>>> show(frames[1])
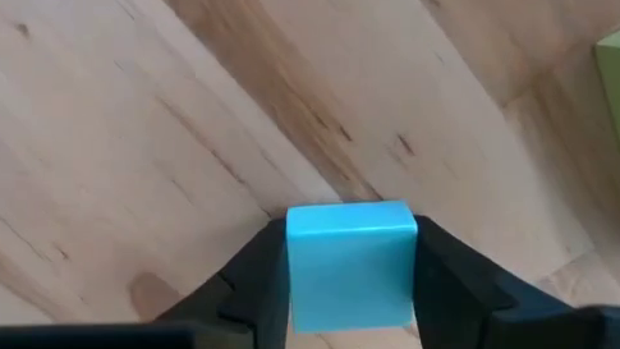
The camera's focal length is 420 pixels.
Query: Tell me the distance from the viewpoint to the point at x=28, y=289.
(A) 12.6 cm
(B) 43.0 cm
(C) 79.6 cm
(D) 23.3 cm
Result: (A)
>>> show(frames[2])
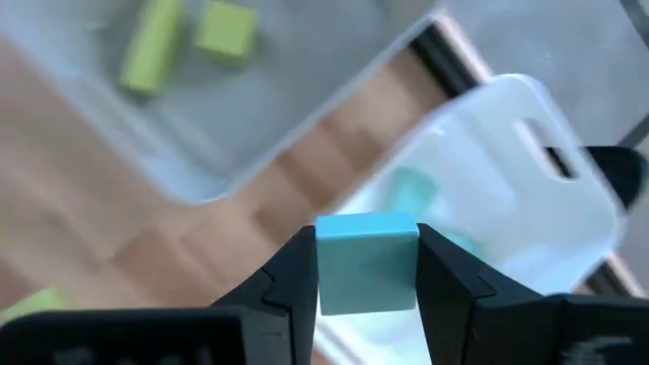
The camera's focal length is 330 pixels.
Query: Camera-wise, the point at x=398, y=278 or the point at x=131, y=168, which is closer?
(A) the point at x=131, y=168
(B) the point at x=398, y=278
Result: (B)
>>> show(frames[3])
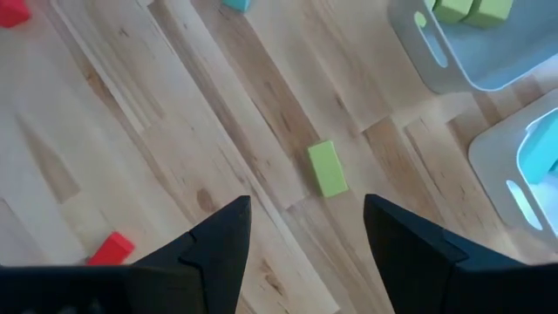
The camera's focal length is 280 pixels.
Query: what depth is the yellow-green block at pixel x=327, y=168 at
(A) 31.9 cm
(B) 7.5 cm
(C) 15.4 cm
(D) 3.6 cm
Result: (A)
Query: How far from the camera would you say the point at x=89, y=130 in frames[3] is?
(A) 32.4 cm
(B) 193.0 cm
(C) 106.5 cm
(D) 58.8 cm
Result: (A)
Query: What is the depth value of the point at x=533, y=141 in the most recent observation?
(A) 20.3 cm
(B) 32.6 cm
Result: (B)
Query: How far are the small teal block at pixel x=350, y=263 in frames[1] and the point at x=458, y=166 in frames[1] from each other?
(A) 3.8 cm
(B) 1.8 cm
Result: (A)
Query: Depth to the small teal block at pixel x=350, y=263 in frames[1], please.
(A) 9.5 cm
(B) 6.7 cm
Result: (A)
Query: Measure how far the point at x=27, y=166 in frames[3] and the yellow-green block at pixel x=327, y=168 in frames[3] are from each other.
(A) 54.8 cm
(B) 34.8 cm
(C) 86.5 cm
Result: (B)
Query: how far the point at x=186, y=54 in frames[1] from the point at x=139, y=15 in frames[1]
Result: 1.3 cm
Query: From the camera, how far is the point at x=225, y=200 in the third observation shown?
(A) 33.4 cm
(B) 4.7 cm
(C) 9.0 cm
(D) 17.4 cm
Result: (A)
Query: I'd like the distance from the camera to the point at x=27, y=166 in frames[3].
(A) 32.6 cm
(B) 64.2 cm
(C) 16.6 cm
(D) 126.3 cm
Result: (A)
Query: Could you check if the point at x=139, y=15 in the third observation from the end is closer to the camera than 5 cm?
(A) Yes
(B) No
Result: (B)
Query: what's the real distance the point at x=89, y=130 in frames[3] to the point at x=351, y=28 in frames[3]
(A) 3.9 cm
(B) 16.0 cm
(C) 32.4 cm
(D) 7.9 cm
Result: (C)
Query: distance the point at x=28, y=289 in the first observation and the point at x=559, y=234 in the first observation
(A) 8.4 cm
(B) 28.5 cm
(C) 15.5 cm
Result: (C)
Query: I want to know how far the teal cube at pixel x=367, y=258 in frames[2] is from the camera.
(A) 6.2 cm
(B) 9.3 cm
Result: (B)
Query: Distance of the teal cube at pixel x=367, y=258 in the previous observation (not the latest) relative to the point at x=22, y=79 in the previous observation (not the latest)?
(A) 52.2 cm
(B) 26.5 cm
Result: (B)
